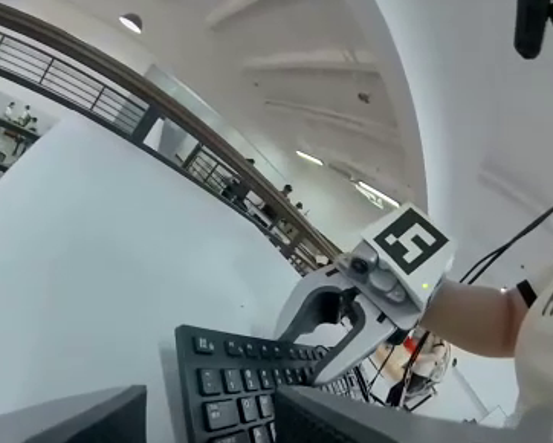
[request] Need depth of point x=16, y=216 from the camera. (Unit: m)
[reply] 0.111
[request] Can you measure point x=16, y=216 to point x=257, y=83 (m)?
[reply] 7.687
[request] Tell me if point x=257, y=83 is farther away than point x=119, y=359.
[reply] yes
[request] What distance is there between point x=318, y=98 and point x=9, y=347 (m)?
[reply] 6.112
